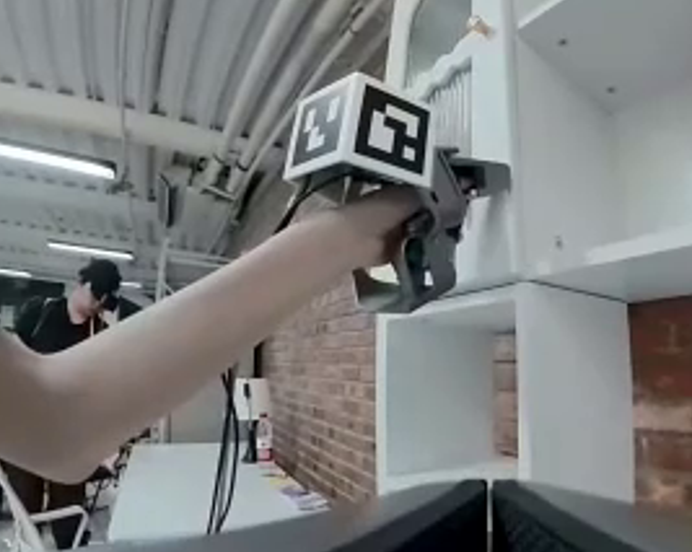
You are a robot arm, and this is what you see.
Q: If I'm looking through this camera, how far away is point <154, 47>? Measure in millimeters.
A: 2359 millimeters
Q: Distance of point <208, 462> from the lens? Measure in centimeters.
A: 168.8 centimeters
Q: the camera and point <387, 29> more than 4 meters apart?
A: no
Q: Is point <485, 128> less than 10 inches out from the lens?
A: no
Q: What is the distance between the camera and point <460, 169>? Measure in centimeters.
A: 30.3 centimeters
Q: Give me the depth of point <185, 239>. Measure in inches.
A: 171.3 inches
